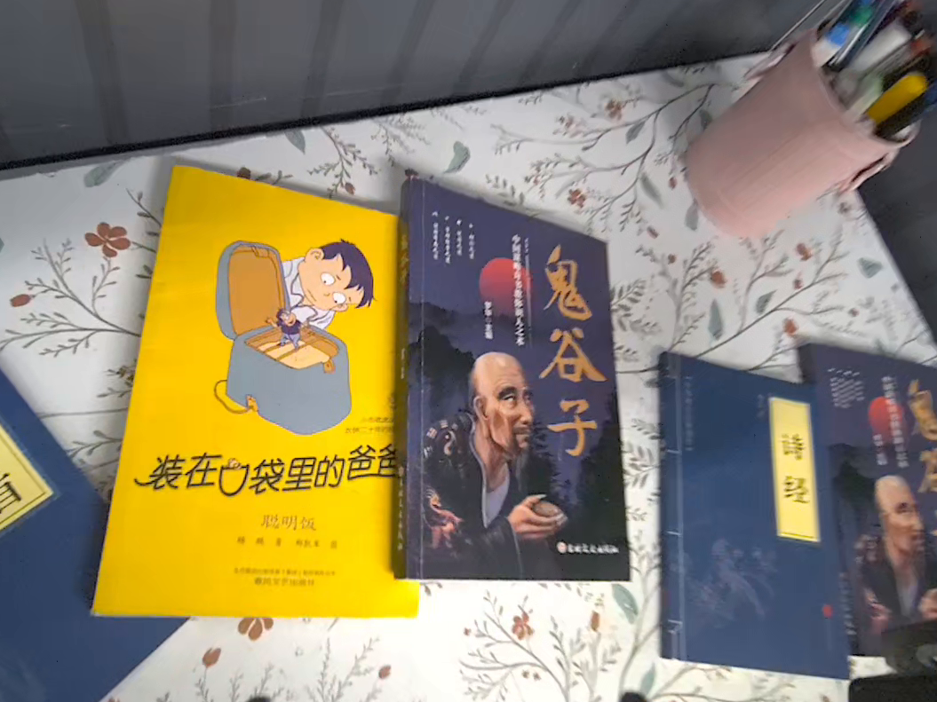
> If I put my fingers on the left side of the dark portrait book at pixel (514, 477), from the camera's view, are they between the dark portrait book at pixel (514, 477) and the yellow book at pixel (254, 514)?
yes
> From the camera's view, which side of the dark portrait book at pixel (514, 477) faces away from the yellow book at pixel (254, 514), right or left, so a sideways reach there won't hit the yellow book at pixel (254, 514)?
right
